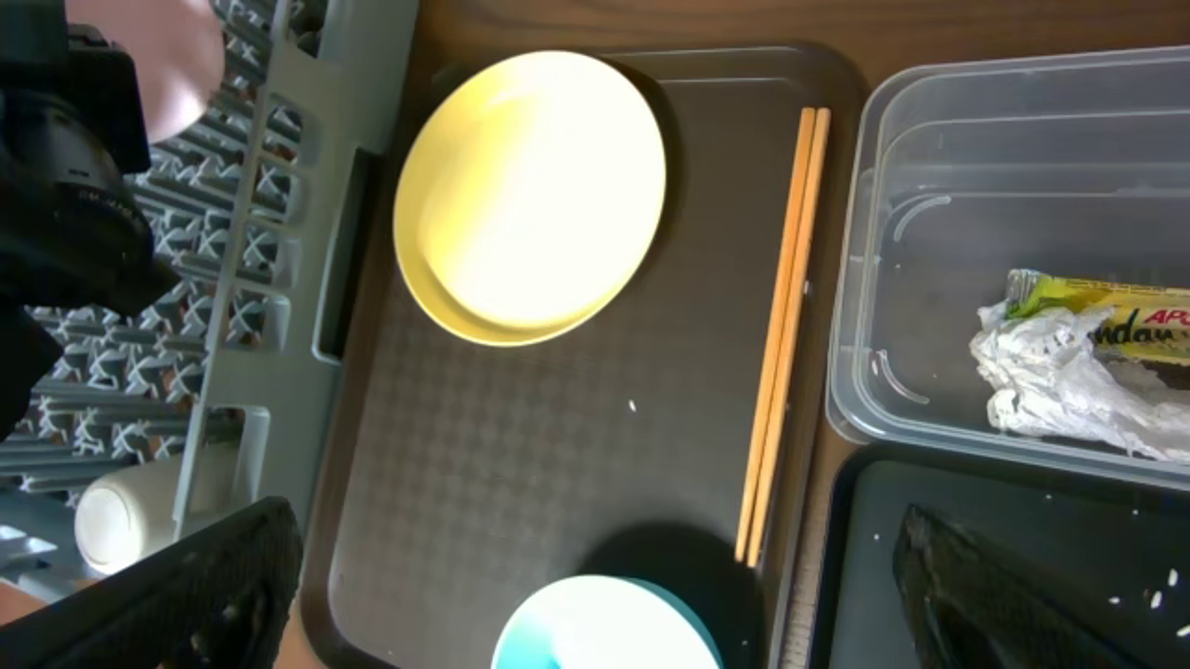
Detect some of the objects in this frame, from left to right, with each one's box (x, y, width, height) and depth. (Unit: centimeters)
gray dish rack: [0, 0, 416, 600]; 35.5 cm
white cup: [74, 446, 164, 128]; 33.6 cm
brown tray: [299, 48, 564, 621]; 37.4 cm
yellow bowl: [394, 52, 272, 294]; 38.3 cm
light blue cup: [491, 576, 232, 93]; 30.4 cm
wooden chopsticks: [734, 108, 97, 459]; 31.0 cm
black tray: [809, 446, 381, 223]; 24.9 cm
clear plastic container: [829, 48, 361, 441]; 28.8 cm
crumpled white plastic wrapper: [971, 303, 219, 160]; 23.9 cm
yellow snack wrapper: [1006, 269, 184, 97]; 23.8 cm

